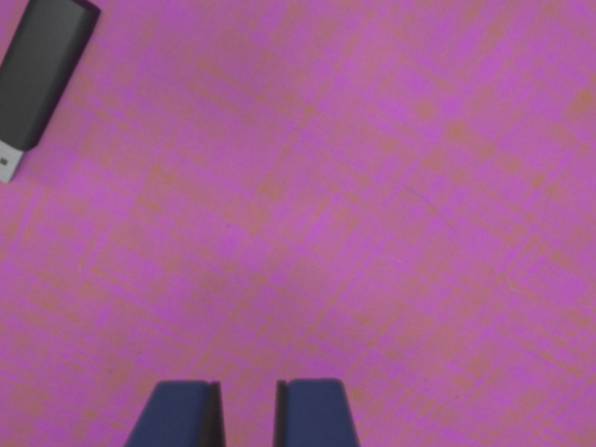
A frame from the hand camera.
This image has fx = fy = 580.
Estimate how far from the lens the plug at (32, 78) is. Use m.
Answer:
Approximately 0.144 m.
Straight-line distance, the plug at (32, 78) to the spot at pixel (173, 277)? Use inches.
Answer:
Straight line: 2.7 in.
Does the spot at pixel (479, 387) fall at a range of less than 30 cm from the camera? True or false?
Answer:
true
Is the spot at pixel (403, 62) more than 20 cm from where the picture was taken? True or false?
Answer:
false
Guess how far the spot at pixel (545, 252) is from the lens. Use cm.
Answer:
Somewhere near 17.2 cm.
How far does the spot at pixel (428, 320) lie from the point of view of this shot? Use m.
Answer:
It's 0.183 m away.
